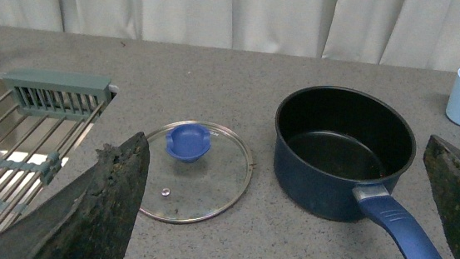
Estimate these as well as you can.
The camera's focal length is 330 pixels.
Compared with the fingertips, the pot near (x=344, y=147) sits off to the side by 12.7 cm to the right.
To line the gripper up with the pot in its own frame, it must move 26.0 cm down.
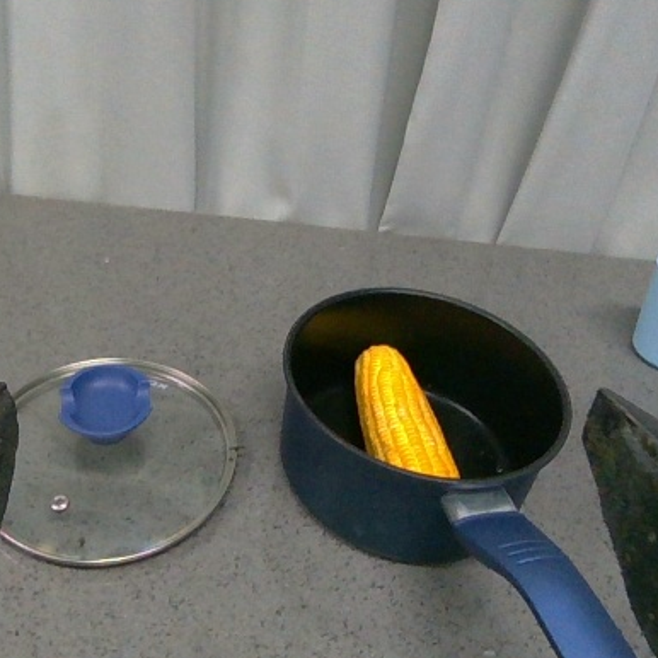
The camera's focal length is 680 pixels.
Compared with the fingertips, the pot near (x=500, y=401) sits off to the side by 17.4 cm to the right.
To line the gripper up with the corn in its own frame, it must move 21.4 cm down.
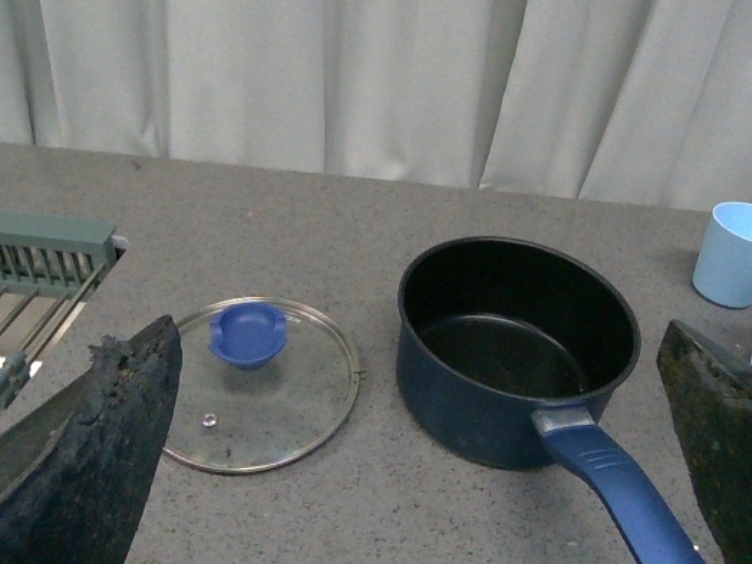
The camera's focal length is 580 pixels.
Compared with the fingertips, the pot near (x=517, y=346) sits off to the side by 12.3 cm to the right.
To line the gripper up with the pot in its own frame, it must move 26.2 cm down.
